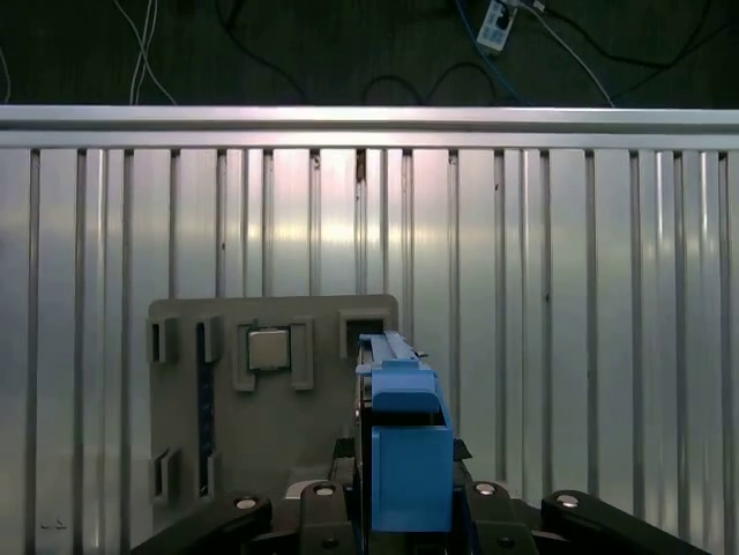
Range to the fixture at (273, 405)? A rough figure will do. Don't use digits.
Thirty-eight centimetres
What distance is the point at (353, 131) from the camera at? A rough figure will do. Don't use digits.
Forty centimetres
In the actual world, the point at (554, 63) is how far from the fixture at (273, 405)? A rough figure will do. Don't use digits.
One hundred twenty-seven centimetres
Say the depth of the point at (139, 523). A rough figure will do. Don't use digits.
Thirty-eight centimetres
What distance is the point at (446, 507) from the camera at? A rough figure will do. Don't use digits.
Twelve centimetres
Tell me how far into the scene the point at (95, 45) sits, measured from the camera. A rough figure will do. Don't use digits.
One hundred twenty-four centimetres
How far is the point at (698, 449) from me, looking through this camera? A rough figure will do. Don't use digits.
Thirty-nine centimetres
